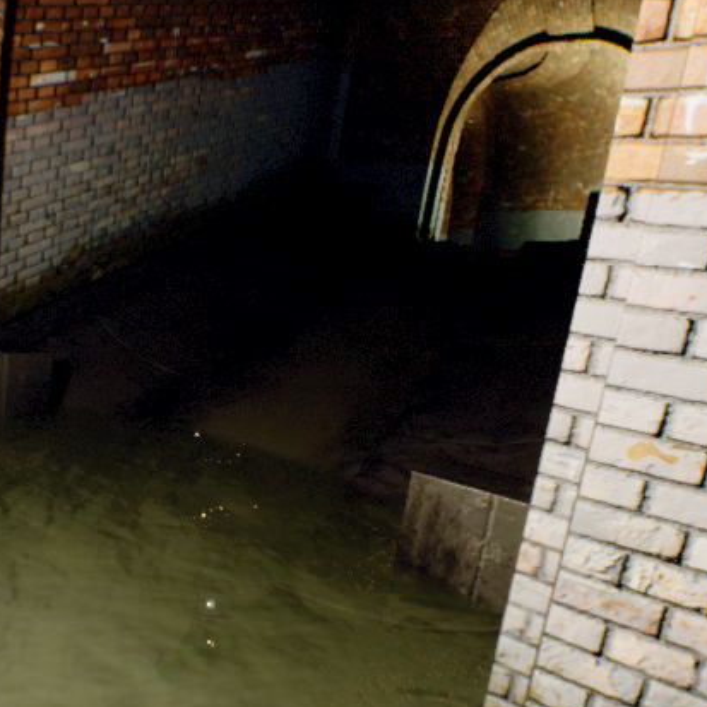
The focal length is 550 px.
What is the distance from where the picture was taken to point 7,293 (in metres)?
4.29

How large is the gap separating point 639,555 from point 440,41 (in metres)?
12.2

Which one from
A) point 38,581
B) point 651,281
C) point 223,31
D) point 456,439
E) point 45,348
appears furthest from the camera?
point 223,31

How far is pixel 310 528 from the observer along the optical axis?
309 cm

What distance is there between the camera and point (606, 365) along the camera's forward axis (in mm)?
1230

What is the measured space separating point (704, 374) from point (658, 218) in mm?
305

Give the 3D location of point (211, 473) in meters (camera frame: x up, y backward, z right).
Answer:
(-0.81, -3.53, -0.96)

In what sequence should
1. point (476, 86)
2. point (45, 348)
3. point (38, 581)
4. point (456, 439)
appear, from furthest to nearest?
point (476, 86)
point (45, 348)
point (456, 439)
point (38, 581)

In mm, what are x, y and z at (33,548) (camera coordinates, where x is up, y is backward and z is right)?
(-1063, -2760, -1734)

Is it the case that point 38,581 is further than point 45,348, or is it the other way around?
point 45,348

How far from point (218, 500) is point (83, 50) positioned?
12.6ft

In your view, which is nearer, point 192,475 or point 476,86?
point 192,475

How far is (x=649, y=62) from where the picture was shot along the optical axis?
1.12 m

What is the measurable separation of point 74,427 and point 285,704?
2815 mm

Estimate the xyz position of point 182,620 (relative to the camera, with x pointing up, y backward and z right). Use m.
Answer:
(-1.24, -2.38, -0.80)

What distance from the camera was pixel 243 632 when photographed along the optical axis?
2.18 metres

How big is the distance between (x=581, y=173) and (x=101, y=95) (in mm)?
13240

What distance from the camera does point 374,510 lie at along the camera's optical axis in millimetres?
3028

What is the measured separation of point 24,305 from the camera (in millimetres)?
4436

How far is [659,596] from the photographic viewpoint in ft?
3.68

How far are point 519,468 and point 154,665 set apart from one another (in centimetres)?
212

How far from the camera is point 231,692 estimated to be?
181cm

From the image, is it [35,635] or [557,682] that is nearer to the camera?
[557,682]
